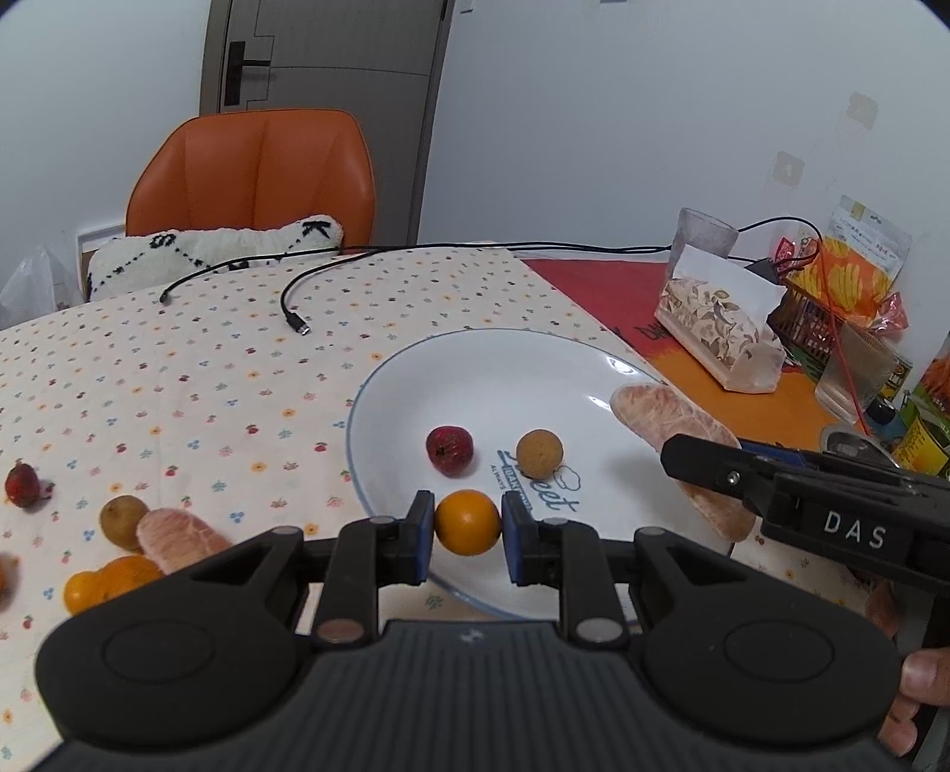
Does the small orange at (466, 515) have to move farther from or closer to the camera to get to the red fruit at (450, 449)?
Farther

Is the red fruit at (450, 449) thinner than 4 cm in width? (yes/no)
Yes

